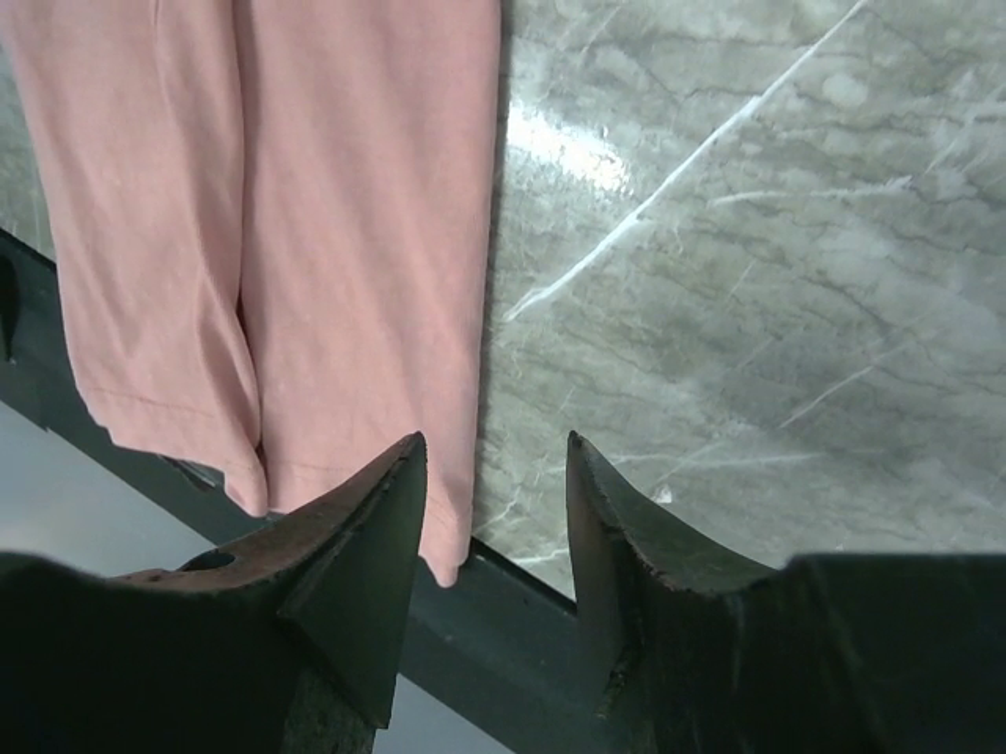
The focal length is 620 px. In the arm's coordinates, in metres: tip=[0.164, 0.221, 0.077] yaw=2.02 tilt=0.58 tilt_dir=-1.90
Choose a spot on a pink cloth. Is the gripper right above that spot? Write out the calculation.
Pink cloth: pixel (268, 168)
Going straight down, the gripper lands at: (588, 344)
Offset right in the picture: about -0.122 m
Offset up in the picture: about 0.049 m
Picture right, in the arm's axes = (cos(yaw), sin(yaw)) = (cos(2.02), sin(2.02)) = (-0.434, 0.901)
Picture up, in the arm's axes = (-sin(yaw), cos(yaw)) = (-0.901, -0.434)
Move = offset right * picture right + offset up * picture up = -0.122 * (-0.434, 0.901) + 0.049 * (-0.901, -0.434) = (0.009, -0.131) m
Target = tip + move = (0.164, 0.221) + (0.009, -0.131) = (0.173, 0.090) m
Length of the move = sqrt(0.009^2 + (-0.131)^2) = 0.131 m
Lined up (within 0.02 m)? 0.131 >= 0.02, so no
